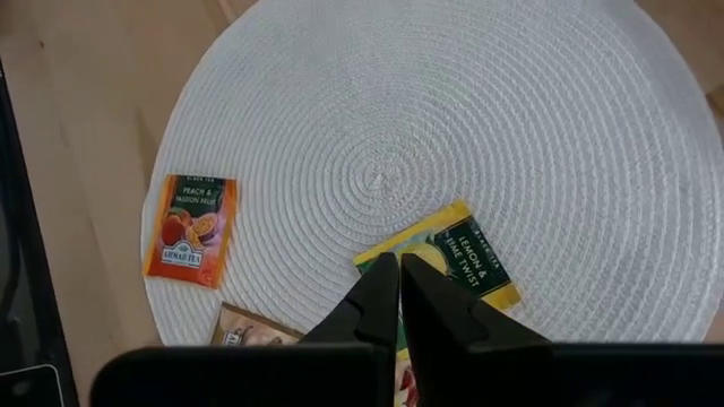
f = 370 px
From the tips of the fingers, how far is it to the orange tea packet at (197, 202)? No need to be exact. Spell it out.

two hundred three millimetres

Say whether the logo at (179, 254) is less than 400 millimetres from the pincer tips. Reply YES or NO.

YES

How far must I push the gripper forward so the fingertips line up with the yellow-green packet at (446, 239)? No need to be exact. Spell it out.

ninety-seven millimetres

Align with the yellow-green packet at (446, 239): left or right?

right

